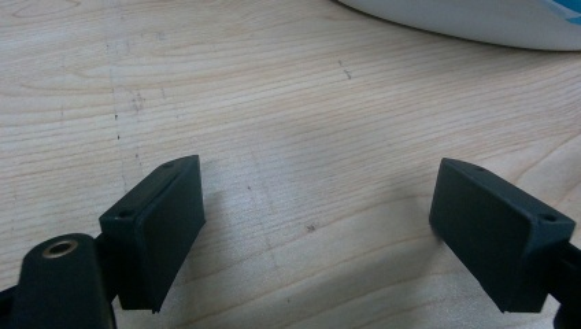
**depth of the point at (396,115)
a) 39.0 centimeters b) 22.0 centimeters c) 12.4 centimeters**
c) 12.4 centimeters

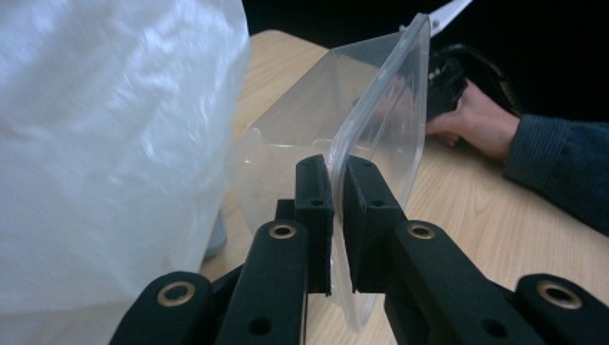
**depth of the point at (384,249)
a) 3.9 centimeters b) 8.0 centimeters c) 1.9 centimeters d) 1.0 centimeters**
b) 8.0 centimeters

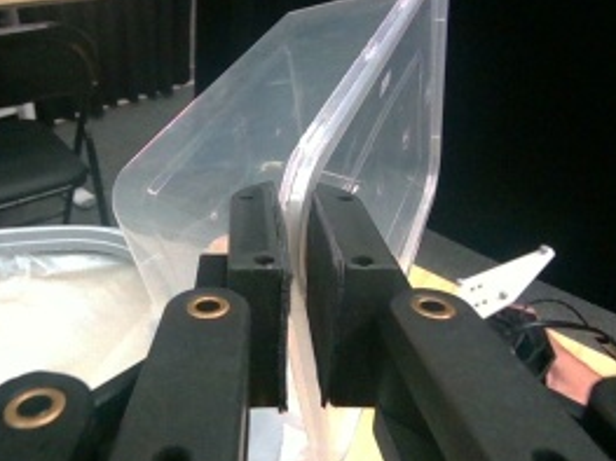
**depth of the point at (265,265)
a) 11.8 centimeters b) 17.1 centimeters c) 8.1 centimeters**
c) 8.1 centimeters

